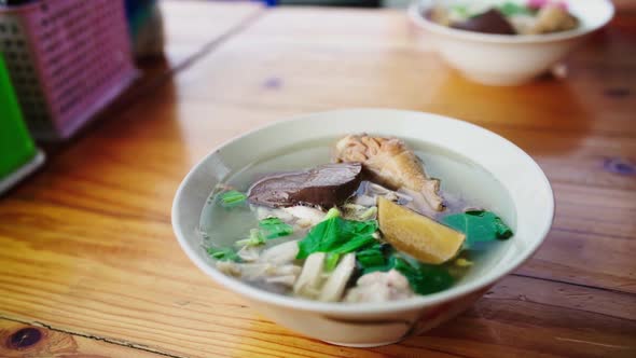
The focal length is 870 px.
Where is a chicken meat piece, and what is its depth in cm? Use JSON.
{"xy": [390, 165], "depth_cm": 42.5}
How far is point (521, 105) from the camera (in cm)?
57.2
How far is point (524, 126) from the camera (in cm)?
54.0
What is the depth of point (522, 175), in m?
0.394
